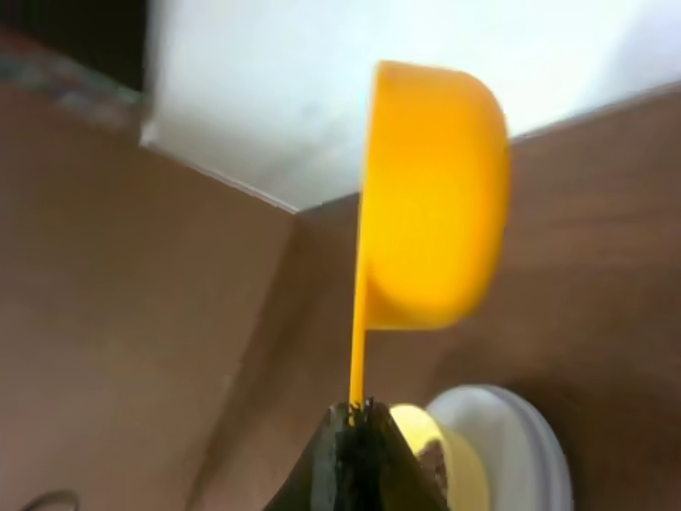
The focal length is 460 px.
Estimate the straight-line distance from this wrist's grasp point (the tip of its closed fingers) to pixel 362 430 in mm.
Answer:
17

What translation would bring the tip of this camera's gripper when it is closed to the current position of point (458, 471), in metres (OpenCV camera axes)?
(0.067, 0.096, 0.180)

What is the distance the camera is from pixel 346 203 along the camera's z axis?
862mm

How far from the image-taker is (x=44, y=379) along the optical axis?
0.902m

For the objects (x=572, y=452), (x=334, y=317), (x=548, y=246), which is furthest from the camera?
(x=334, y=317)

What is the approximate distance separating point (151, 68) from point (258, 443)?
23.88 inches

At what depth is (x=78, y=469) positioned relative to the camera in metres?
0.928

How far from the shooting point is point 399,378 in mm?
499

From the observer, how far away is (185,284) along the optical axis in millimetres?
1002

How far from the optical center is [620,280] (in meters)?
0.314

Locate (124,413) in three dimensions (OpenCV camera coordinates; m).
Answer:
(-0.440, 0.323, 0.957)

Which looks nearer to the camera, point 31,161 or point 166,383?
point 31,161

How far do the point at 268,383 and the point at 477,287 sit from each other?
2.568 feet

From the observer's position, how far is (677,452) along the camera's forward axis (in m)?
0.243

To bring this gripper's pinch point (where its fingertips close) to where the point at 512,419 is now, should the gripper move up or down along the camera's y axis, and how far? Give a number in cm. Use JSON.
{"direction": "down", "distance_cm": 7.5}

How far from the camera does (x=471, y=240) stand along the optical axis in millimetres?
98

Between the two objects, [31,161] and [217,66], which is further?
[31,161]

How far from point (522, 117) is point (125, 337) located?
85.3 cm

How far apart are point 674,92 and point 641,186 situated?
79 mm

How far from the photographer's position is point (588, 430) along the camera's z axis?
0.956ft

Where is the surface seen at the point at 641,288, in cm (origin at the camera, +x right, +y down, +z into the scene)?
(20.3, 2.2, 29.7)

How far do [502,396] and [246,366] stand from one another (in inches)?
29.79

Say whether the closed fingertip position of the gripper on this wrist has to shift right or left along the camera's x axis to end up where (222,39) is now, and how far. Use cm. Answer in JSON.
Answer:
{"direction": "left", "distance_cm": 14.1}

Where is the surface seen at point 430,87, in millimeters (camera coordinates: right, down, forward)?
(20, -38, 103)

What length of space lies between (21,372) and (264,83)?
0.727 meters

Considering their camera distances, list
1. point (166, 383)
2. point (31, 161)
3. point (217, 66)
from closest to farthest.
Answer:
point (217, 66), point (31, 161), point (166, 383)

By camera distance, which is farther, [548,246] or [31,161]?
[31,161]
